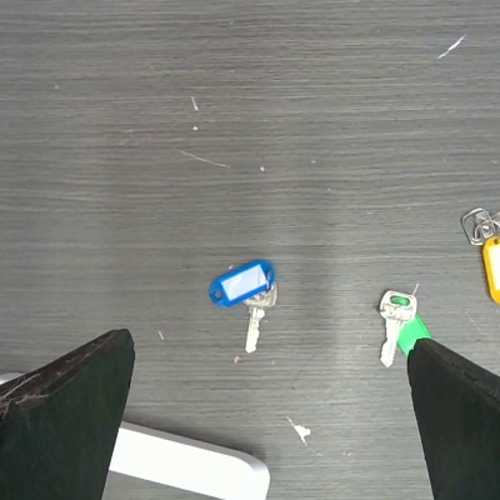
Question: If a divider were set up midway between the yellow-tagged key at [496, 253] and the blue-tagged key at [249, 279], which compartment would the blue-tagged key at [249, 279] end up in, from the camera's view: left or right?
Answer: Left

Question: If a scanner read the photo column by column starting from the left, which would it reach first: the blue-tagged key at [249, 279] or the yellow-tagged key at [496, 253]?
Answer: The blue-tagged key

